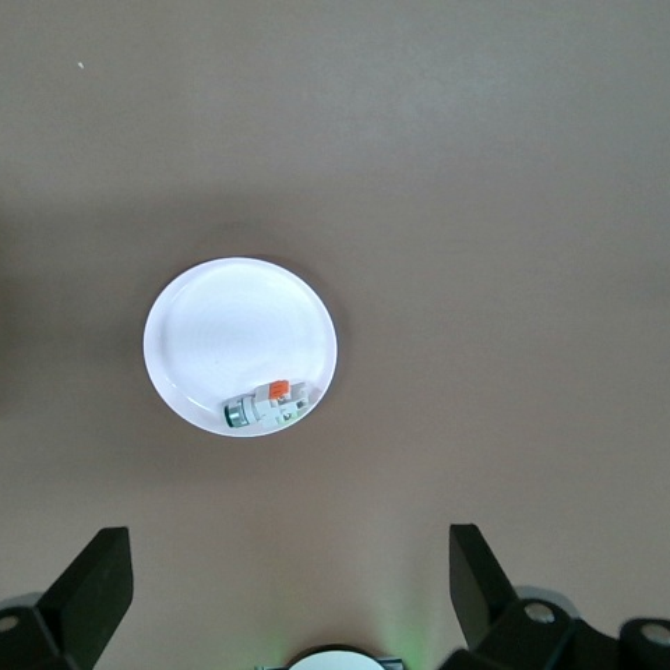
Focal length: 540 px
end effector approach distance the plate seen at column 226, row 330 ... 0.368 m
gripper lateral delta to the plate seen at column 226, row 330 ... 0.081 m to the left
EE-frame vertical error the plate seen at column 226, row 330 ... 0.024 m up
